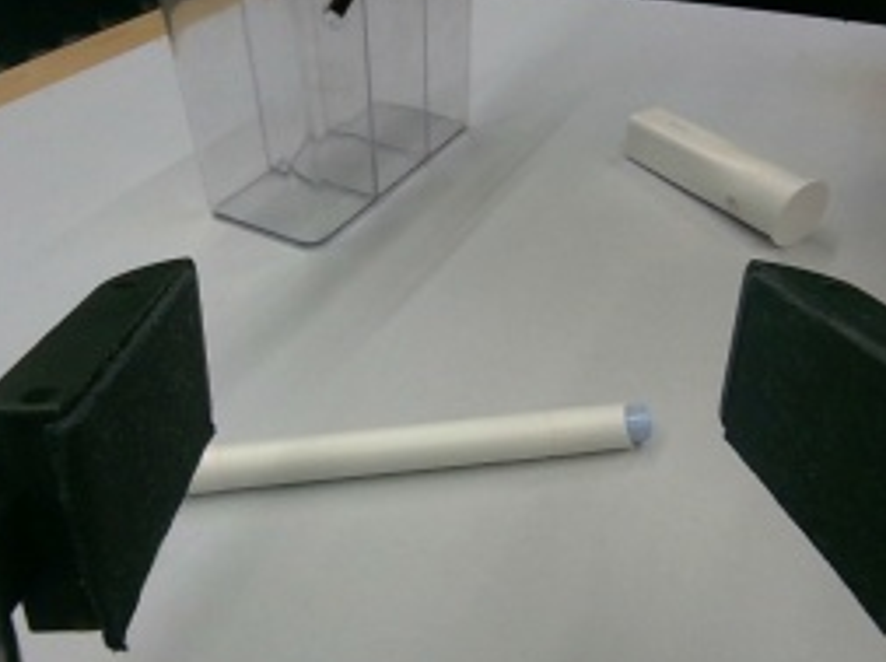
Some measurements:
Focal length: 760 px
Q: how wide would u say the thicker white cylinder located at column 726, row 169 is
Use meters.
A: Close to 0.025 m.
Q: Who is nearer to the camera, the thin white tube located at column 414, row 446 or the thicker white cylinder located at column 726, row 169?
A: The nearer one is the thin white tube.
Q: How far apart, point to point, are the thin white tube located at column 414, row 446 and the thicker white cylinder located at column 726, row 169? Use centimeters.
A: Somewhere around 17.7 cm.
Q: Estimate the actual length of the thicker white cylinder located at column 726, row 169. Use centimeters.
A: 8.7 cm or so.
